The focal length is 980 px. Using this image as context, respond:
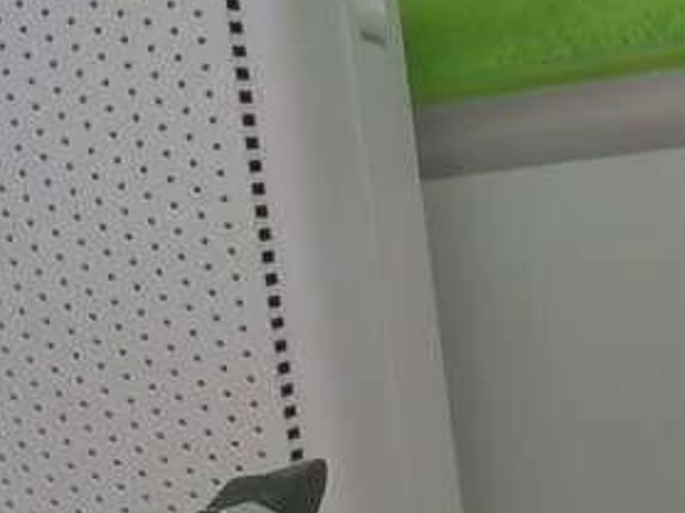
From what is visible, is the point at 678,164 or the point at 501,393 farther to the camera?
the point at 501,393

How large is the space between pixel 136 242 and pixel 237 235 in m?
0.067

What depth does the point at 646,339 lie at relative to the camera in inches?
41.48

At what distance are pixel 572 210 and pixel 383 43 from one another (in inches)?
14.99

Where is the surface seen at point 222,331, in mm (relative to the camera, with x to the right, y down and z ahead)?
(-71, 46, 618)

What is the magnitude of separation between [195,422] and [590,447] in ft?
1.987

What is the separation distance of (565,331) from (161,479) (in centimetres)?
57.7

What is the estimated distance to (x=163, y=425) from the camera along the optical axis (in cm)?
63.9

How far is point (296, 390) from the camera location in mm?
617

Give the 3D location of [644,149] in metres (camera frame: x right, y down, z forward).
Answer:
(0.329, -0.118, 1.028)

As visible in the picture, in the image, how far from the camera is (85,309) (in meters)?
0.646

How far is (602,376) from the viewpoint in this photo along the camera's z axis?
107.7 cm

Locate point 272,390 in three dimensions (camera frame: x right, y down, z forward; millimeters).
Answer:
(-41, 82, 613)

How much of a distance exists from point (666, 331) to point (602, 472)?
7.18 inches

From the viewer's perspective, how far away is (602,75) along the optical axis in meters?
1.034

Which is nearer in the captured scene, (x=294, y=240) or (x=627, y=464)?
(x=294, y=240)

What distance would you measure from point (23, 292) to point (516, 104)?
1.972 feet

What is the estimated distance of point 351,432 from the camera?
633mm

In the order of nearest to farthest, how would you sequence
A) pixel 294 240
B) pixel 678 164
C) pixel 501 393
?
pixel 294 240, pixel 678 164, pixel 501 393

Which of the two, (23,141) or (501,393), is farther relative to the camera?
(501,393)

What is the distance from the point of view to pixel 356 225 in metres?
0.672

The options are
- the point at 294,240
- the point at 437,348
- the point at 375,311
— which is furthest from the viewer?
the point at 437,348

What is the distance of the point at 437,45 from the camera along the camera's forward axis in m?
1.094
